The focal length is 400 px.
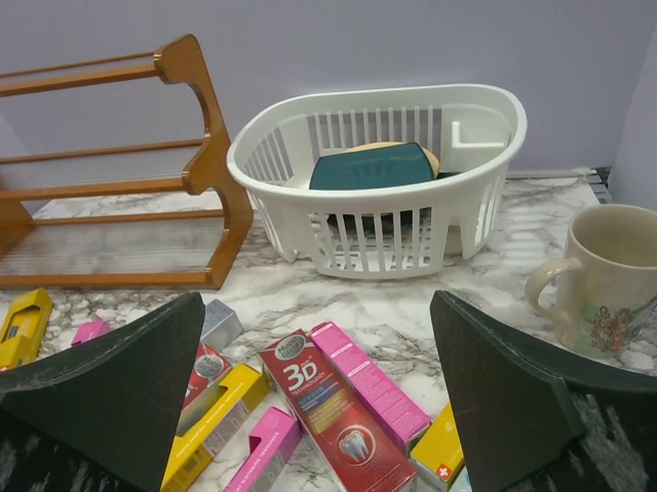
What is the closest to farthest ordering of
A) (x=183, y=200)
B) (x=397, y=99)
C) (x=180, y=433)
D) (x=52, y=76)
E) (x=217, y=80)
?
(x=180, y=433) → (x=52, y=76) → (x=397, y=99) → (x=217, y=80) → (x=183, y=200)

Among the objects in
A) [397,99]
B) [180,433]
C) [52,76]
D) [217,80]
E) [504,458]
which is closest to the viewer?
[504,458]

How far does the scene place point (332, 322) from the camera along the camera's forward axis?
0.463 m

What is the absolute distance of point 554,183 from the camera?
2.194 ft

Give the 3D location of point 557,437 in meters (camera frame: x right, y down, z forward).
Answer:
(0.038, 0.032, 0.066)

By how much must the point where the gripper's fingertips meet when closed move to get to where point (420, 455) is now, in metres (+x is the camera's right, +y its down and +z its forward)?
(0.081, 0.155, 0.187)

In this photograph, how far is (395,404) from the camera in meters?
0.374

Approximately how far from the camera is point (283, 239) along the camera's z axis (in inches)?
22.10

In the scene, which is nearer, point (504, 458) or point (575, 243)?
point (504, 458)

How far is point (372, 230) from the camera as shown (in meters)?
0.504

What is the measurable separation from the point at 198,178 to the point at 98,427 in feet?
1.617

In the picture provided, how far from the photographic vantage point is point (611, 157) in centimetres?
68.9

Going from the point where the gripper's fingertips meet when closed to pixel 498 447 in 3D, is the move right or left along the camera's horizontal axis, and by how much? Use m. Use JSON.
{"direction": "right", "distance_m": 0.044}

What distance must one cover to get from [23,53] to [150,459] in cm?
93.8

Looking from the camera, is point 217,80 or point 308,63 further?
point 217,80

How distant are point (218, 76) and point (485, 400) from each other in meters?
0.750

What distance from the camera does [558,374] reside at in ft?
0.237

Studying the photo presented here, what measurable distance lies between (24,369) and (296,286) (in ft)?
1.617

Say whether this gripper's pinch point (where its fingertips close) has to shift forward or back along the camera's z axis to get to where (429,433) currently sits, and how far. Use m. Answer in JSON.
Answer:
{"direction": "forward", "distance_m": 0.201}

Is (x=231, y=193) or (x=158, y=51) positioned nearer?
(x=158, y=51)

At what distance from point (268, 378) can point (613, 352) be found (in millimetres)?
355

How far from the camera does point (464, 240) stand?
1.709ft

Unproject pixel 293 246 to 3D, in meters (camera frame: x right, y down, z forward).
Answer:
(-0.053, -0.003, 0.560)

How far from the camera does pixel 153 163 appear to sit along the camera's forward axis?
0.608m

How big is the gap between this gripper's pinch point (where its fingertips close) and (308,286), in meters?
0.422

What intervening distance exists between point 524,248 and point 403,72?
34.1cm

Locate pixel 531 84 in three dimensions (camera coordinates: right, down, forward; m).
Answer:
(0.319, -0.262, 0.638)
